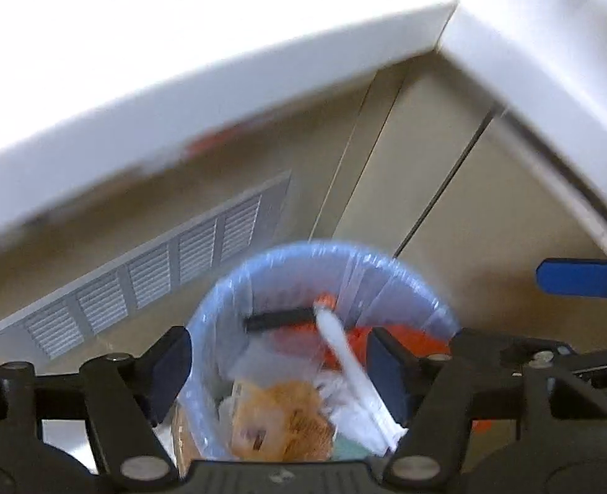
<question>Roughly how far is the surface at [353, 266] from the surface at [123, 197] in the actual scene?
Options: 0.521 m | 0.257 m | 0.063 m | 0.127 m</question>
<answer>0.257 m</answer>
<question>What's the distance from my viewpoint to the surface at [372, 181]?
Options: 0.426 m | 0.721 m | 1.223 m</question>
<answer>0.426 m</answer>
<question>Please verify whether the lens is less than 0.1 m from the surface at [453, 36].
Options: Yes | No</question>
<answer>No</answer>
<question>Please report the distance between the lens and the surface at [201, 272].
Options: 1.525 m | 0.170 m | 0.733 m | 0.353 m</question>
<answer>0.353 m</answer>
